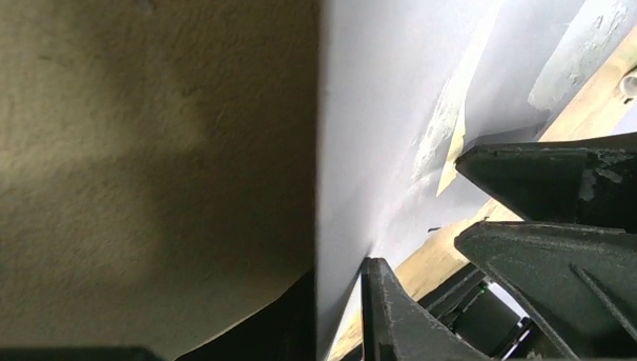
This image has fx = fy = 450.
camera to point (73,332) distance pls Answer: 8.5 centimetres
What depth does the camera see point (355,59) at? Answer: 8.4 centimetres
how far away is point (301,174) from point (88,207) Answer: 4.5 centimetres
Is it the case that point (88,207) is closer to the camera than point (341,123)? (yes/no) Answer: yes
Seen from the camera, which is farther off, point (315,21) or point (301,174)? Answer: point (301,174)
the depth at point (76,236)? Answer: 7.1 centimetres
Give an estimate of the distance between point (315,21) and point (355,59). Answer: 1.4 centimetres
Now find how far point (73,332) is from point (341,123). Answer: 6.3 centimetres
